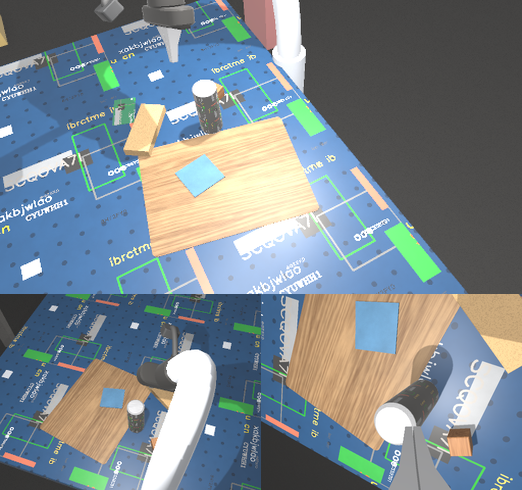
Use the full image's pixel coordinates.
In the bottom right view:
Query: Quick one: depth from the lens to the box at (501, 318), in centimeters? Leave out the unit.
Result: 25.3
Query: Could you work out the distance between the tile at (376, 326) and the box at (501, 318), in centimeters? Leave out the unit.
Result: 19.0
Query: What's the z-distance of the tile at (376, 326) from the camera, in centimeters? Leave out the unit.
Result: 34.7
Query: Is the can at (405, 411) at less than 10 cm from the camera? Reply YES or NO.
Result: NO
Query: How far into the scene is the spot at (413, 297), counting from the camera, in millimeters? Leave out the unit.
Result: 312
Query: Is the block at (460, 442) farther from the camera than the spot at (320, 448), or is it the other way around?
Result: spot at (320, 448)
